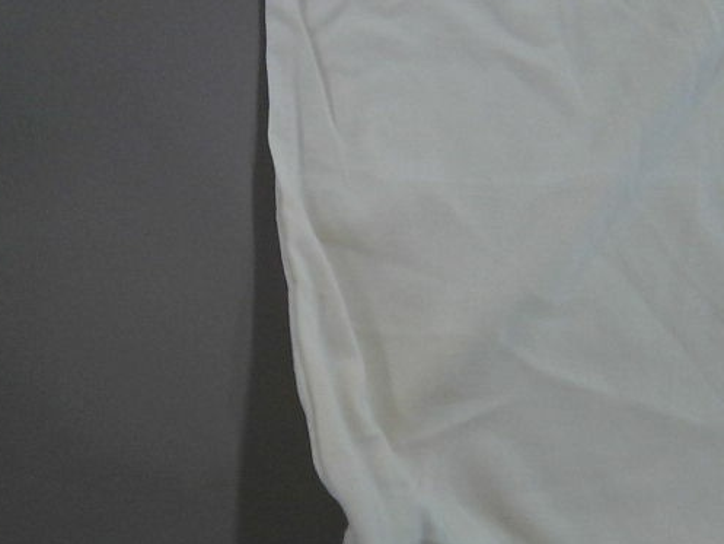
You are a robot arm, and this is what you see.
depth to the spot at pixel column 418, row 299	7.9 in
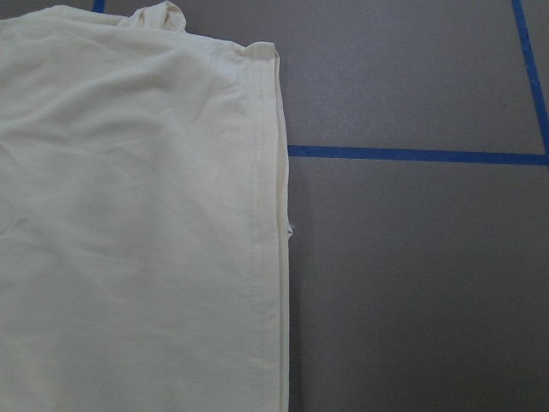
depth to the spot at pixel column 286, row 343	10.7 in
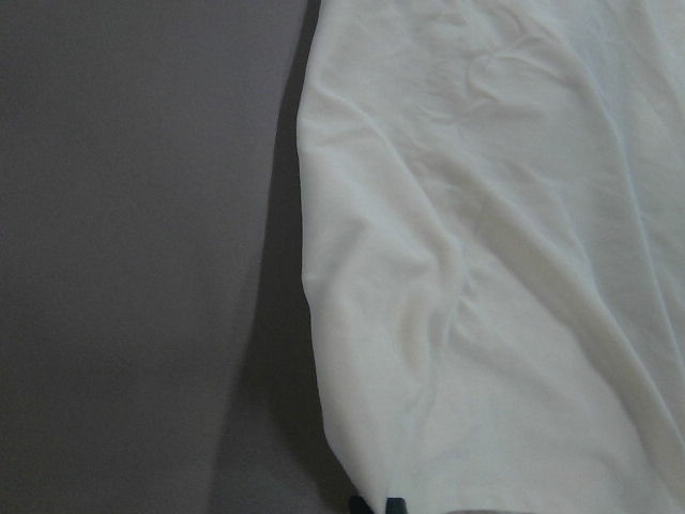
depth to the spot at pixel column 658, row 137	12.1 in
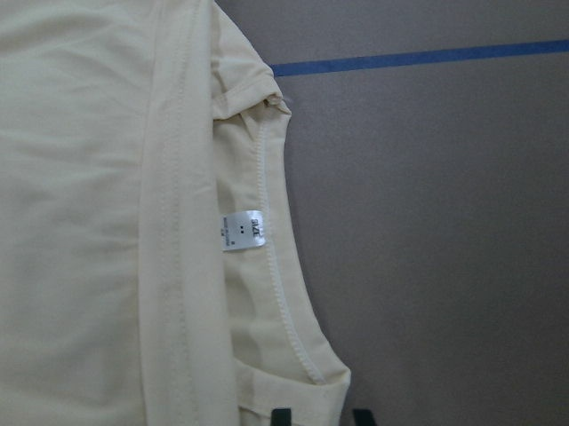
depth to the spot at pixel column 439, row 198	9.1 in
